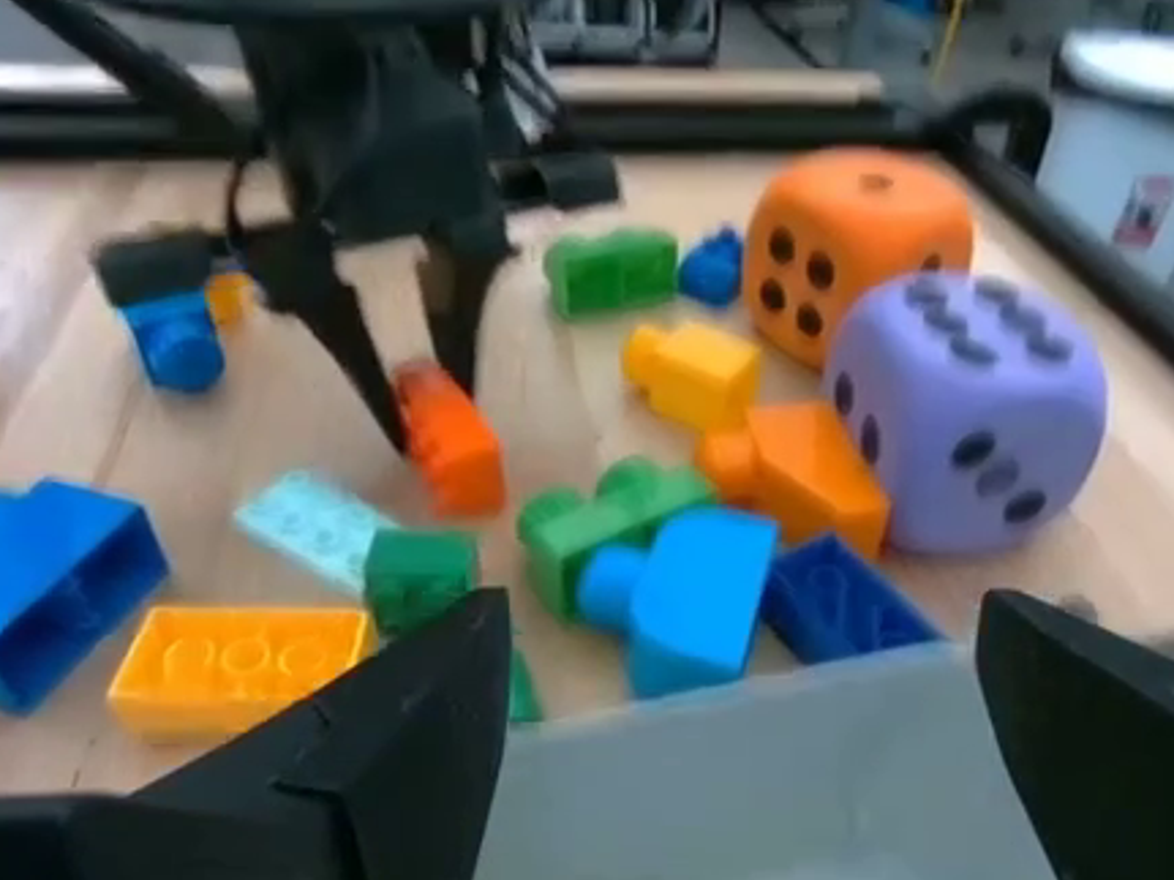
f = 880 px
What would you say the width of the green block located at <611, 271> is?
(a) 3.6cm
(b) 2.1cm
(a) 3.6cm
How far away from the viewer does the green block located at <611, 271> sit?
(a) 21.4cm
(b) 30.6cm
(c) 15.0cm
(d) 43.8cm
(d) 43.8cm
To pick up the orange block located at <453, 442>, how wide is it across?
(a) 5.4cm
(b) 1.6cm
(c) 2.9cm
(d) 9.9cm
(c) 2.9cm
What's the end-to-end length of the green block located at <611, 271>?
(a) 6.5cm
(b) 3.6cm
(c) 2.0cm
(a) 6.5cm
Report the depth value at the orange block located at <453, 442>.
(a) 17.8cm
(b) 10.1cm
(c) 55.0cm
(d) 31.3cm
(d) 31.3cm
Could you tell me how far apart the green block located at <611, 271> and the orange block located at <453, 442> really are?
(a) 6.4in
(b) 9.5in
(a) 6.4in
